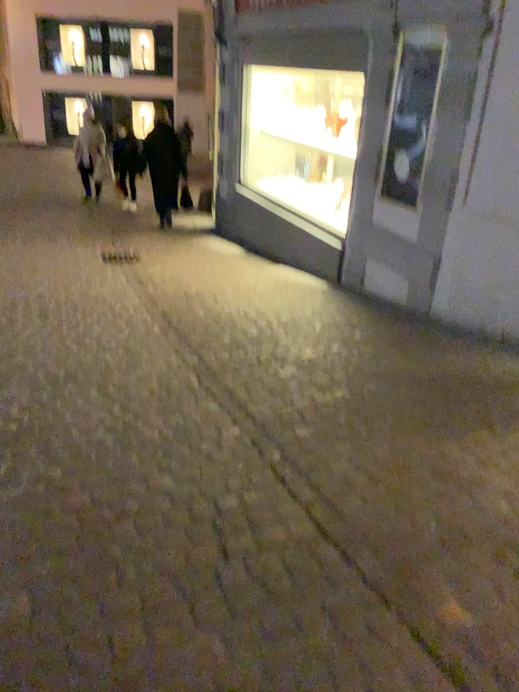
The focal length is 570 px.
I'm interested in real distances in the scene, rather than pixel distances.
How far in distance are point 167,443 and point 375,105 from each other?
311cm

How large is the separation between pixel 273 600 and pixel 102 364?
1828 millimetres

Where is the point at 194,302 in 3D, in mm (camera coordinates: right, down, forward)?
(-449, -251, 4031)

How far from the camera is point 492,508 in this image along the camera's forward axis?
6.94 ft

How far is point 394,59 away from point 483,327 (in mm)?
1987

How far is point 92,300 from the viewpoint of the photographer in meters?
4.05

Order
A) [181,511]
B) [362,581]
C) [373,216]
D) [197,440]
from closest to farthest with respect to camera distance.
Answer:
1. [362,581]
2. [181,511]
3. [197,440]
4. [373,216]

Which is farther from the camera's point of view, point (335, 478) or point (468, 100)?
point (468, 100)

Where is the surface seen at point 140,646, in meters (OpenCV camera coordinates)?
(-0.31, 0.80, 1.48)

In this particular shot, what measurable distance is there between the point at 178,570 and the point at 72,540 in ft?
1.20

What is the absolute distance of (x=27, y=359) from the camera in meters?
3.21

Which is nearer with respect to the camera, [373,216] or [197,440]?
[197,440]

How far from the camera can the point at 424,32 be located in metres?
3.67

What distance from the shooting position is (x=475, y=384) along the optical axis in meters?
3.07

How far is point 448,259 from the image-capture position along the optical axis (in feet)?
12.0

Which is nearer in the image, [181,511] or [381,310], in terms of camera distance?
[181,511]

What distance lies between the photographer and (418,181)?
3896 mm

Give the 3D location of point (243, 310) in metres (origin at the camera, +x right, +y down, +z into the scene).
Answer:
(-0.10, -0.19, 3.86)

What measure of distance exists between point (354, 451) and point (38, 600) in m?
1.35

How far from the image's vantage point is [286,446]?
2473 millimetres

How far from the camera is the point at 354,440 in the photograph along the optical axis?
2.53 meters

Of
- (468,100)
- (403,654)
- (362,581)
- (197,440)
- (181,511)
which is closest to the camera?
(403,654)

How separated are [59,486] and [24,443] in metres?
0.39
